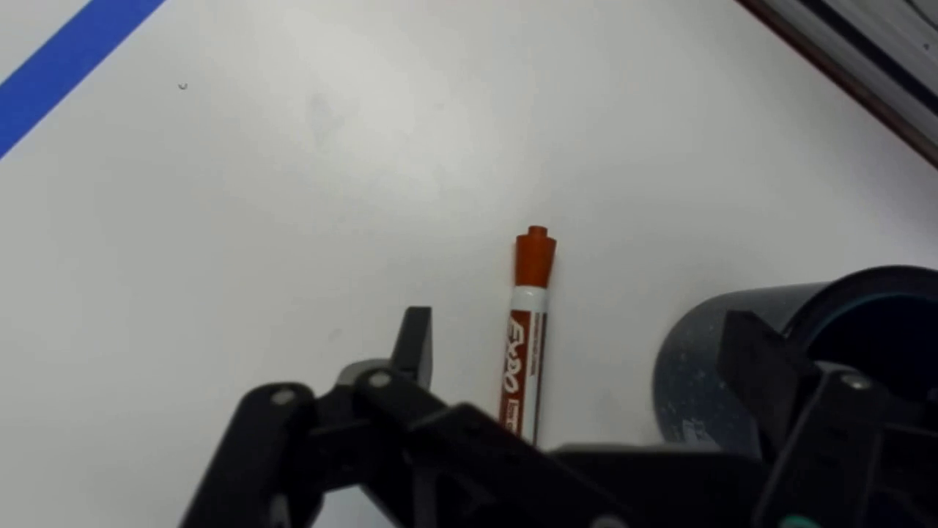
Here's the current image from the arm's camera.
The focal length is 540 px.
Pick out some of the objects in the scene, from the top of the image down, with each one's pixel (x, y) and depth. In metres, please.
orange expo marker: [535, 251]; 0.250 m
dark gray cup: [881, 323]; 0.197 m

